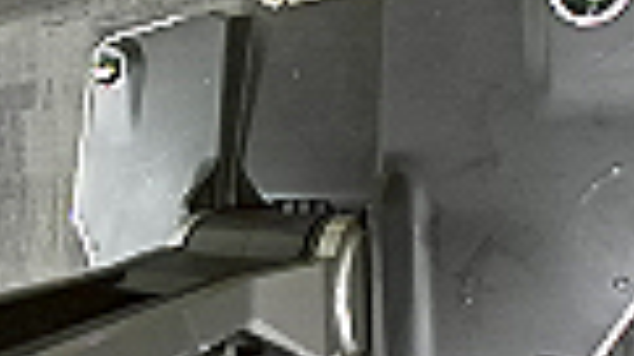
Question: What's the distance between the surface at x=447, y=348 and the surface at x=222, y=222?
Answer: 228mm.

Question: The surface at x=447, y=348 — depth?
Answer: 406mm.

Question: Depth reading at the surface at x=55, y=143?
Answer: 1023mm.

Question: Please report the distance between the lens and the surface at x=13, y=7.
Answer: 1076mm.

